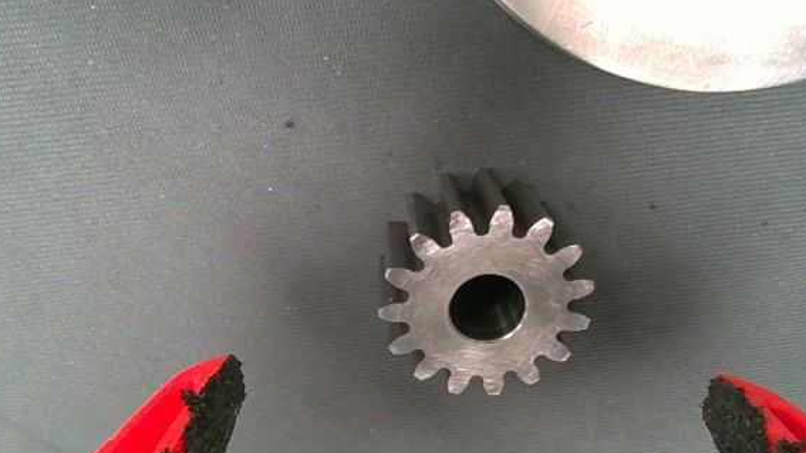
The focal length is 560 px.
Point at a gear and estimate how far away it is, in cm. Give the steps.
Position in the image: (461, 321)
Opposite edges: (399, 354), (553, 221)
Span in pixels = √((553 - 399)² + (354 - 221)²) = 203 px
Physical span ≈ 3.9 cm
Depth = focal length × physical span / span in pixels = 560 × 3.9 / 203 = 10.8 cm
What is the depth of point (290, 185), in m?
0.118
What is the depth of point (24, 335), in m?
0.128
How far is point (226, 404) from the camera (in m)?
0.092
